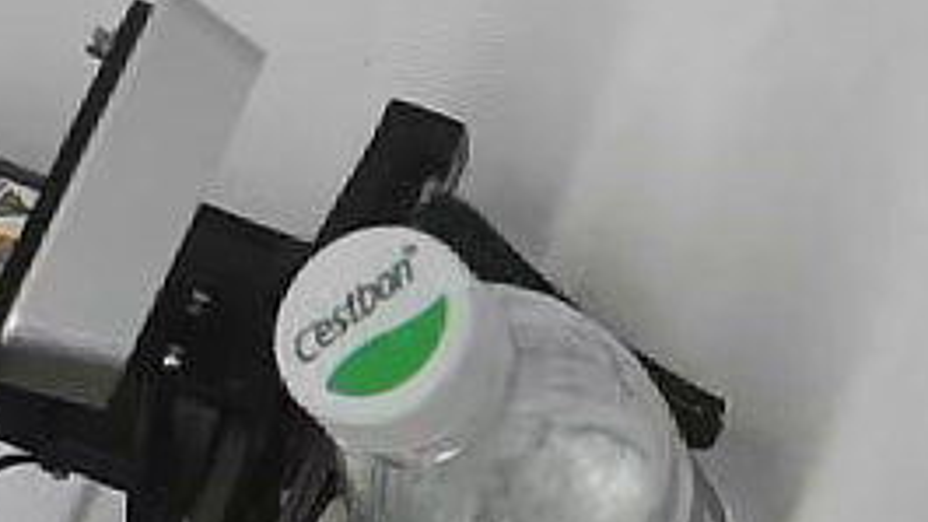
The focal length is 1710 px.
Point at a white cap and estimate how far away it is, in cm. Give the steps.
Location: (393, 348)
Edge pixels: (309, 261), (472, 425)
Apparent size = √((472 - 309)² + (425 - 261)²) = 231 px
Physical size ≈ 3.5 cm
Distance = focal length · physical size / apparent size = 1710 · 3.5 / 231 = 25.9 cm
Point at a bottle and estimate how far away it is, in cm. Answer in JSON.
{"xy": [527, 478], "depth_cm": 29.5}
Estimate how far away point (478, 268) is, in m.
0.358
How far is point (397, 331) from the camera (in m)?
0.252
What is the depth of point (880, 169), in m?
0.405
